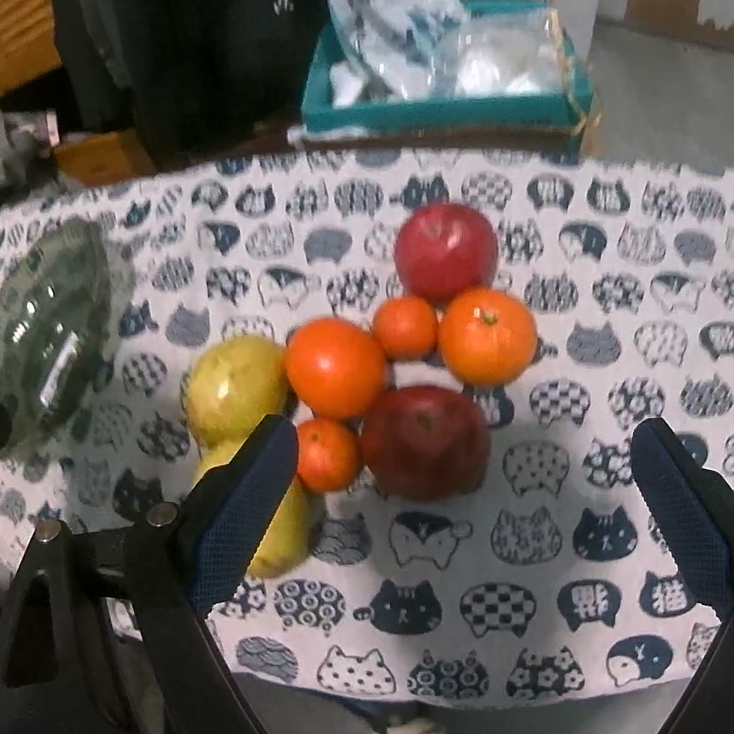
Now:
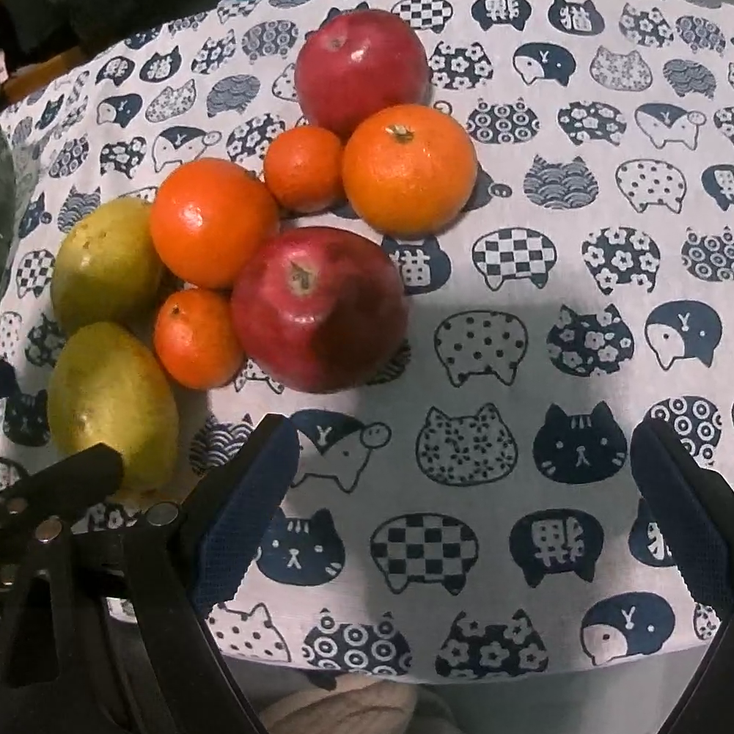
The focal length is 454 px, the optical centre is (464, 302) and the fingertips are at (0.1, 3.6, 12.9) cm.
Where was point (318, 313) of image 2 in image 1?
[437, 449]
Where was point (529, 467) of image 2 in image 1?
[569, 550]
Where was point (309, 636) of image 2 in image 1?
[414, 671]
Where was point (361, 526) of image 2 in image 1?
[453, 592]
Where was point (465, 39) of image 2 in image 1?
[521, 217]
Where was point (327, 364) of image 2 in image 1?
[439, 482]
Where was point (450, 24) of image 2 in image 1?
[510, 202]
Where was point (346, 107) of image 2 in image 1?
[440, 285]
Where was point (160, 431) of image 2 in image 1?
[297, 525]
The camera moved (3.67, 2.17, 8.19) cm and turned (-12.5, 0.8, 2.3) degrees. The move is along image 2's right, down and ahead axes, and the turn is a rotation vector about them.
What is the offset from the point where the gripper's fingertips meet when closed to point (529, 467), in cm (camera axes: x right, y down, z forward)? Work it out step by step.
Match in image 1: (569, 550)
Lens distortion: too large to triangulate
Depth by eye ≈ 17.7 cm
Right of the camera ≈ 2.7 cm
Down from the camera ≈ 6.8 cm
From the fingertips = (right, down, depth) − fingertips = (2.7, 6.8, 17.7) − (0.1, 3.6, 12.9) = (2.6, 3.2, 4.8) cm
Between the fingers? no
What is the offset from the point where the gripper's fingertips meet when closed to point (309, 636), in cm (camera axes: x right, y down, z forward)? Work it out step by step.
Match in image 1: (414, 671)
Lens distortion: too large to triangulate
Depth by eye ≈ 13.0 cm
Right of the camera ≈ -5.9 cm
Down from the camera ≈ 12.7 cm
From the fingertips = (right, down, depth) − fingertips = (-5.9, 12.7, 13.0) − (0.1, 3.6, 12.9) = (-6.0, 9.1, 0.1) cm
Between the fingers? no
